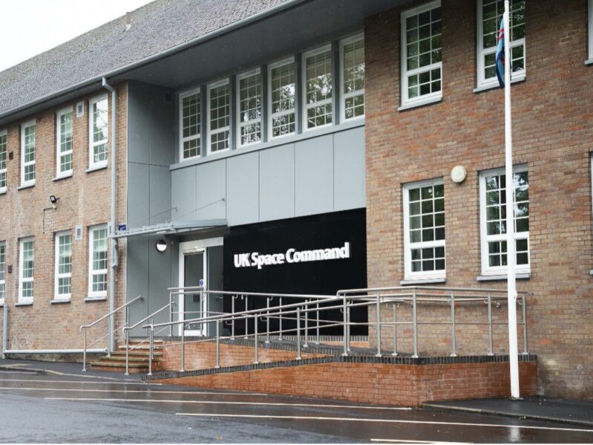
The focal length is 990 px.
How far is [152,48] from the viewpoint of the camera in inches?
912

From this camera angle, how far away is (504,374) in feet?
48.9

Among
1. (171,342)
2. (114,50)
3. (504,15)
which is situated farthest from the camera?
(114,50)

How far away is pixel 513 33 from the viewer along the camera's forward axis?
16.3m

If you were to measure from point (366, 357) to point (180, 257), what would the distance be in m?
10.2

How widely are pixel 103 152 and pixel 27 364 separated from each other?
5.45 m

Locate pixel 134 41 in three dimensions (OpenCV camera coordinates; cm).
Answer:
(-427, -478, 2617)

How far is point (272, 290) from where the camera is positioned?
20641 mm

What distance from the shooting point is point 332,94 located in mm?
19656

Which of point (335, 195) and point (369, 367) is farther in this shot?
point (335, 195)

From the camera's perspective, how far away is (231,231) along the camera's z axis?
22016 millimetres

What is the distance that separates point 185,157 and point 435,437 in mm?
14600

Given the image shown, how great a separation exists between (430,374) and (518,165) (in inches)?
158

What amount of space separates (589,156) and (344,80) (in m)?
6.12

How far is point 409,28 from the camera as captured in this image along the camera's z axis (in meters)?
17.8

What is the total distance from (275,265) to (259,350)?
3.07 m

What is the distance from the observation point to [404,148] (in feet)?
57.5

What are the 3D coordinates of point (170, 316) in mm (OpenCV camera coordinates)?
(-2850, 2112, 22392)

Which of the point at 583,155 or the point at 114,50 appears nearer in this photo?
the point at 583,155

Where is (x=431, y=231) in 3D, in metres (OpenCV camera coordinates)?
(2.35, 0.15, 17.22)

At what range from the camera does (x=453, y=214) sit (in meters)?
16.7

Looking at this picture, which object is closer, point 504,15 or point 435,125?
point 504,15

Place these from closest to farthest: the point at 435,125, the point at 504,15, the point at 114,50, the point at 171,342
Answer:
1. the point at 504,15
2. the point at 435,125
3. the point at 171,342
4. the point at 114,50
